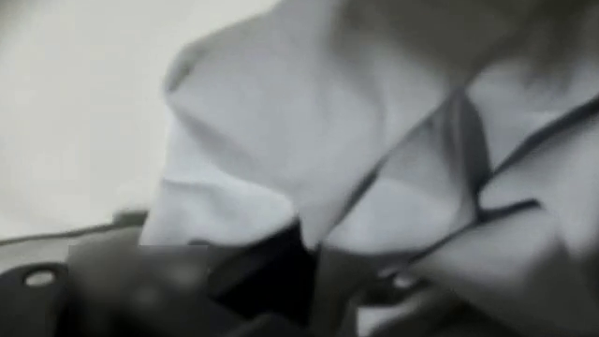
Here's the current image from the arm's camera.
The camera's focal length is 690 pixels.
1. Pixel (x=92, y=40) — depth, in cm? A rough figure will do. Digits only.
12
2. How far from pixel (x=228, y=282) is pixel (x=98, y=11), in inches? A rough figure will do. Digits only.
2
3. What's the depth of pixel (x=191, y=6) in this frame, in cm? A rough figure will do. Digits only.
12
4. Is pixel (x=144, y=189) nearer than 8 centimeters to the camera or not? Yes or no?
No.
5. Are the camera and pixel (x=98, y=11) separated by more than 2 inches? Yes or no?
Yes.
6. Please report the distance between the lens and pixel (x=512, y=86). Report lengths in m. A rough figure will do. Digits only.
0.11
